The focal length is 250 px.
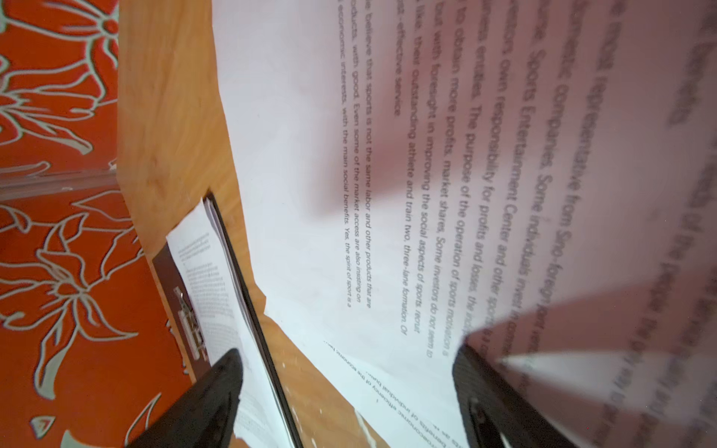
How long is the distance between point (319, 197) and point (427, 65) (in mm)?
74

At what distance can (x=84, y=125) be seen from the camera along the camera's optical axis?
0.485 meters

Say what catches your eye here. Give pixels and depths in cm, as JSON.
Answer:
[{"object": "files", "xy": [427, 155], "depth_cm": 8.7}]

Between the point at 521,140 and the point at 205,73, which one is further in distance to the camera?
the point at 205,73

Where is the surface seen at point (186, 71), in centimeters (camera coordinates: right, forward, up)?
(-13.2, 20.4, 11.0)

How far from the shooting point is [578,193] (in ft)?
0.207

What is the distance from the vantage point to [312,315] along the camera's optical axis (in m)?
0.164

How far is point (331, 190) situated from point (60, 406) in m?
0.871

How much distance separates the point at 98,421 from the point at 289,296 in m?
0.791

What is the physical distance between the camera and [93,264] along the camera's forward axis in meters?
0.639

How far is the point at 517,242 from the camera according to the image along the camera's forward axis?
75 millimetres

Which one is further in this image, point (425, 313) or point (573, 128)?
point (425, 313)

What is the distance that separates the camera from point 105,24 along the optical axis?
323 mm

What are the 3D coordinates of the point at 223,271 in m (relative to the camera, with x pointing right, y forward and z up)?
(-0.127, 0.253, -0.052)

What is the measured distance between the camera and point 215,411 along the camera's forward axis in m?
0.076

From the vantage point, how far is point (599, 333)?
0.220ft

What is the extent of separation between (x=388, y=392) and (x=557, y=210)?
0.114 m

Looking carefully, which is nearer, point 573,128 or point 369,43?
point 573,128
